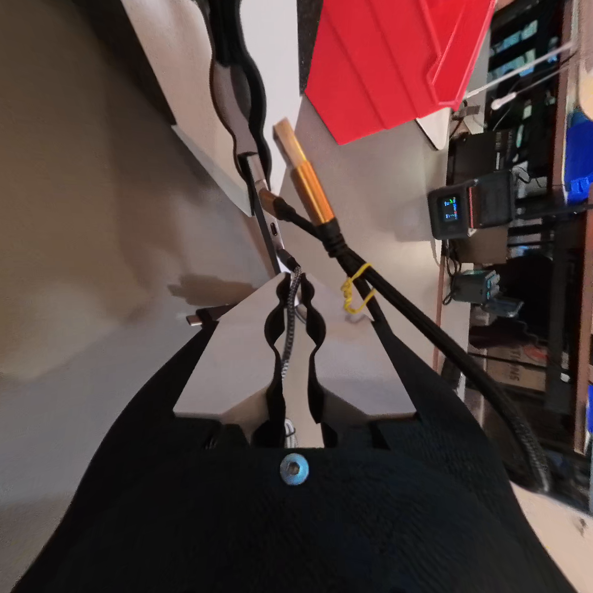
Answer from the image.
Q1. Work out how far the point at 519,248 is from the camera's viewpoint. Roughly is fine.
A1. 211 centimeters.

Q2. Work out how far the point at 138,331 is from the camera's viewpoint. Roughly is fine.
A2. 14 centimeters.

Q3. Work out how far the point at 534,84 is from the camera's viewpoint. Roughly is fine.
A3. 139 centimeters.

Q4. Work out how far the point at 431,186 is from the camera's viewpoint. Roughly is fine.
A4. 39 centimeters.

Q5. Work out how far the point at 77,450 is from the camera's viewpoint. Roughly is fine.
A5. 13 centimeters.

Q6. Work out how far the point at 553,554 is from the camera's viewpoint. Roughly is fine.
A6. 266 centimeters.

